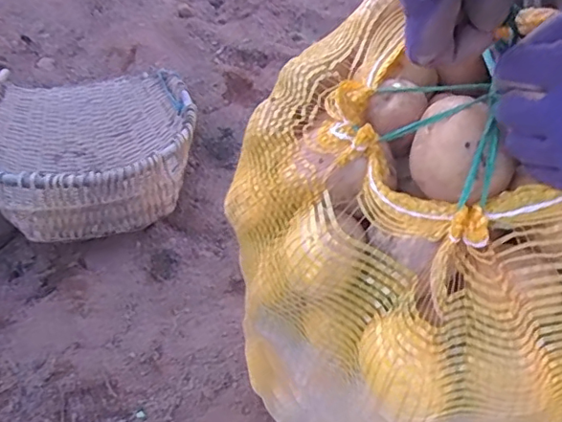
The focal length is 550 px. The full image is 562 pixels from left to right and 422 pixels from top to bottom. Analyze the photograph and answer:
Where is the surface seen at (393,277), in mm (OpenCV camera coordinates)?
(63, 37, 308)

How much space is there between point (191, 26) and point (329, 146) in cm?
143.5

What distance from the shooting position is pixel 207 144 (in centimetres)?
133.5

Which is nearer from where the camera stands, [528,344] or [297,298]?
[528,344]

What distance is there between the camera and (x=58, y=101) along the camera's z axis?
4.589 feet

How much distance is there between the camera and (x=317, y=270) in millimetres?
315

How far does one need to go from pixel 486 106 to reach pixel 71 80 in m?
1.462

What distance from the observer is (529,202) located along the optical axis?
11.66 inches

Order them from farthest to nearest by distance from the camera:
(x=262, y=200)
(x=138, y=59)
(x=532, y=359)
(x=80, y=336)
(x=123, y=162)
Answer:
(x=138, y=59)
(x=123, y=162)
(x=80, y=336)
(x=262, y=200)
(x=532, y=359)

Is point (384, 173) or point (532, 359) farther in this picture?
point (384, 173)

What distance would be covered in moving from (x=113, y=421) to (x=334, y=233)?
0.743 metres

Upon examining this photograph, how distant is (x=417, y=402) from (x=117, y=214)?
0.821 meters

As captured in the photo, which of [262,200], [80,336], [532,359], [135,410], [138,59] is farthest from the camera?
[138,59]

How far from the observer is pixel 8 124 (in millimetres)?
1263

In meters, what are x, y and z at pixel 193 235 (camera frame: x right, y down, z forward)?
(-0.187, 0.053, 1.173)

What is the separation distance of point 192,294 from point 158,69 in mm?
695

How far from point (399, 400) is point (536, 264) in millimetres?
104

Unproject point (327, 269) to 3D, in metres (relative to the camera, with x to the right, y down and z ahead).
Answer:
(0.027, 0.033, 0.315)

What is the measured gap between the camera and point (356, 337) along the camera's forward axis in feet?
1.054

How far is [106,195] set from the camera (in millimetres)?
970

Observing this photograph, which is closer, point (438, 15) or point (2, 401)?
point (438, 15)

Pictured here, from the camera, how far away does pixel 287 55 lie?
157.9cm

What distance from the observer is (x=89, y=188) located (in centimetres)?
95.8
